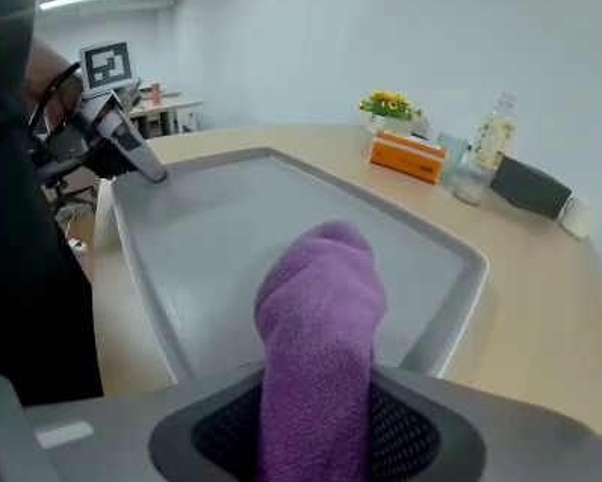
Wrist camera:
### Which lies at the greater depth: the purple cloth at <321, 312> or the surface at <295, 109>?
the surface at <295, 109>

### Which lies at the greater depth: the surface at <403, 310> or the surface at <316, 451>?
the surface at <403, 310>

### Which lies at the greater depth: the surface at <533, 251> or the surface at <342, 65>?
the surface at <342, 65>

